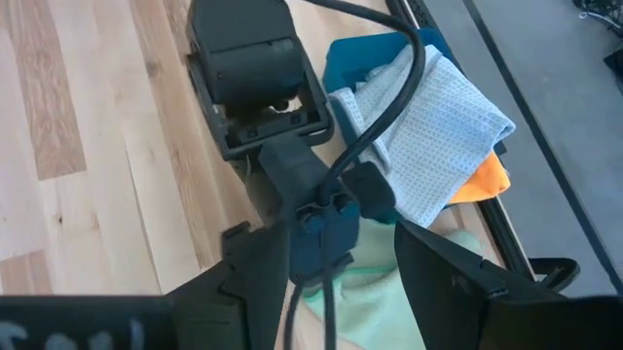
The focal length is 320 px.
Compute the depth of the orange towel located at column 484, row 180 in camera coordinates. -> 384 millimetres
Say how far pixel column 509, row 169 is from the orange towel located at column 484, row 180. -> 1437 millimetres
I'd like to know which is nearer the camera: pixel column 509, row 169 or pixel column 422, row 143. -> pixel column 422, row 143
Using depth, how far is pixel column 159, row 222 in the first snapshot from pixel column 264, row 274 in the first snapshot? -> 332 millimetres
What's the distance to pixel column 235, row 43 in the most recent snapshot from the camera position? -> 201 millimetres
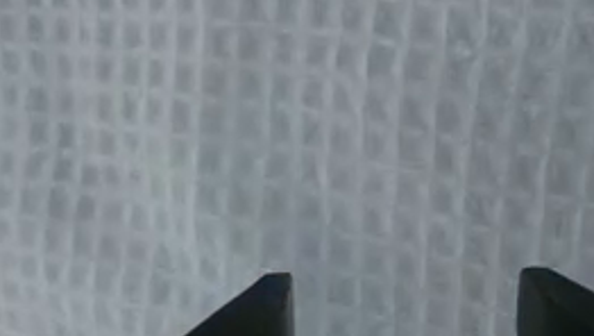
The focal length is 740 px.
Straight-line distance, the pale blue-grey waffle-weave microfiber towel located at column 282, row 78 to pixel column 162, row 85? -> 26 millimetres
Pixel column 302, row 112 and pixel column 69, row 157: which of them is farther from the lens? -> pixel column 69, row 157
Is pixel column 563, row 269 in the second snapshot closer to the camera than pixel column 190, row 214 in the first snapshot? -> yes
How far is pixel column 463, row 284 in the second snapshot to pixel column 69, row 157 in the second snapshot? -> 89 millimetres
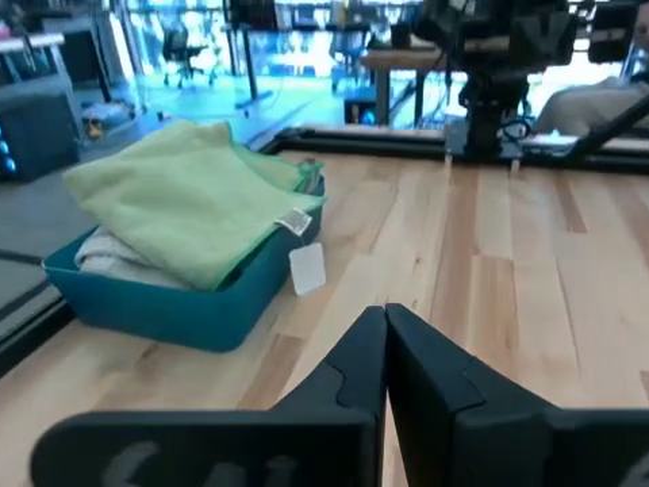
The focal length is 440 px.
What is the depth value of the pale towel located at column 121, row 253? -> 397 millimetres
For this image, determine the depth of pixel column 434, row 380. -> 66 millimetres
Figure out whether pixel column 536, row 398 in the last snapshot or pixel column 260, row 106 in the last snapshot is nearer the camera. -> pixel column 536, row 398 in the last snapshot
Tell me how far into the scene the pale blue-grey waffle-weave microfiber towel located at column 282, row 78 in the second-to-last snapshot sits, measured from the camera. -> 138 millimetres
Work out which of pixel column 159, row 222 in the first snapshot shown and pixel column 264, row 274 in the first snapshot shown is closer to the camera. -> pixel column 264, row 274 in the first snapshot shown
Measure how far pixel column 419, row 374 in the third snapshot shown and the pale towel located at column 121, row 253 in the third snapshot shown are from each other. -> 381 millimetres
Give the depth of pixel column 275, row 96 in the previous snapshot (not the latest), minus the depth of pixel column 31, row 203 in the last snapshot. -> -2663 millimetres
